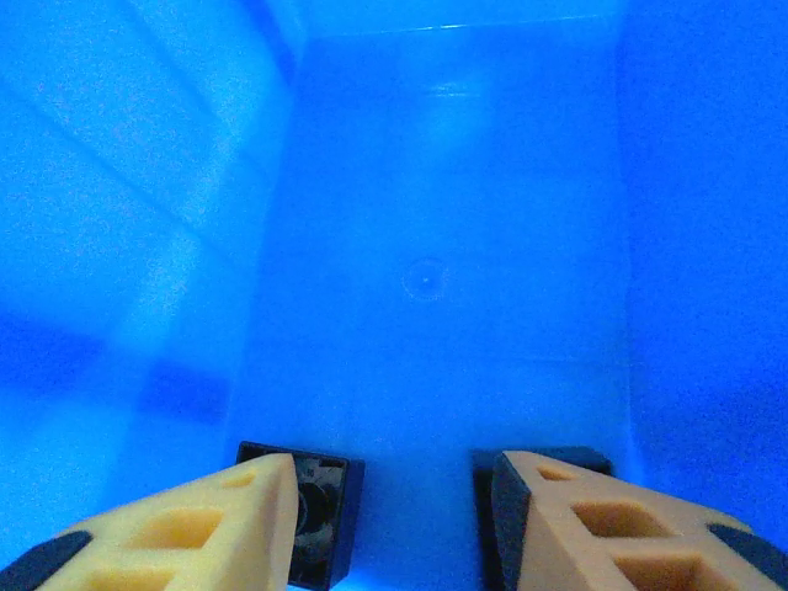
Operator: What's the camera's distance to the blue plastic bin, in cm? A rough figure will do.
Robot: 17 cm.
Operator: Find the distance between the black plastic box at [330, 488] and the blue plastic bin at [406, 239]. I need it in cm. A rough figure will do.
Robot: 8 cm.
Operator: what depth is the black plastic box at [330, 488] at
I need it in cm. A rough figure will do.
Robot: 13 cm.
